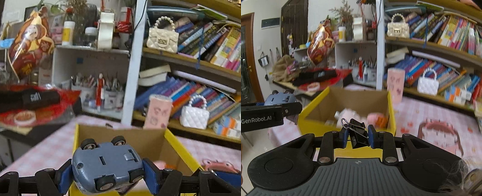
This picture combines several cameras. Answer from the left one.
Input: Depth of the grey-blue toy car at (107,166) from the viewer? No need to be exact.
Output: 4 in.
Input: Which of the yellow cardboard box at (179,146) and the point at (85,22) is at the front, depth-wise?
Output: The yellow cardboard box at (179,146).
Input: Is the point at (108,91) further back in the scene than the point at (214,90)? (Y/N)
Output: Y.
